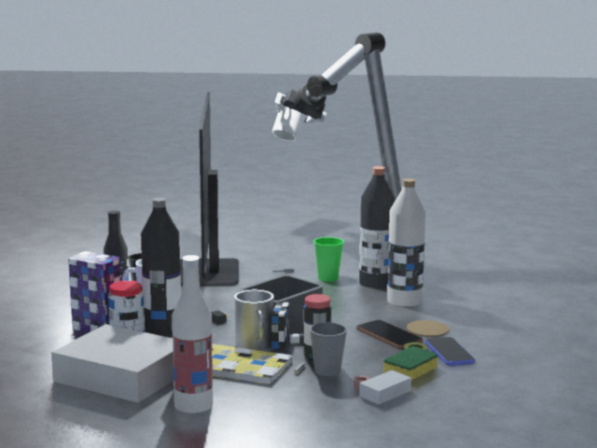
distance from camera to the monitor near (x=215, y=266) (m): 2.88
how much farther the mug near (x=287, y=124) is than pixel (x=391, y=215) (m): 0.45
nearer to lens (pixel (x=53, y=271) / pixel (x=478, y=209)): pixel (x=53, y=271)
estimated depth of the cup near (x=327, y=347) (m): 2.23
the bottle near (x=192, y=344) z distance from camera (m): 2.04
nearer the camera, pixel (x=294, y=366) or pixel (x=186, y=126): pixel (x=294, y=366)
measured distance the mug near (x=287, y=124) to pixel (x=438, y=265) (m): 0.59
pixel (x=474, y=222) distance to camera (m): 3.43
